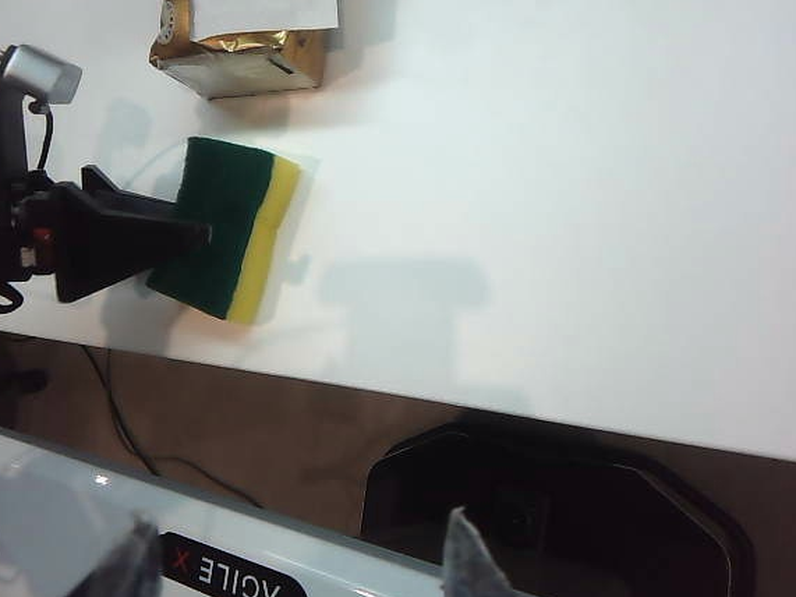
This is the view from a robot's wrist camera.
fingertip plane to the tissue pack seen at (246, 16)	31.2 cm
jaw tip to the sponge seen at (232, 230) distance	29.3 cm
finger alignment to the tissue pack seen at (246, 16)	left: 6.3 cm and up: 2.1 cm
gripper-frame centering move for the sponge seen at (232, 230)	left: 7.5 cm and down: 9.0 cm
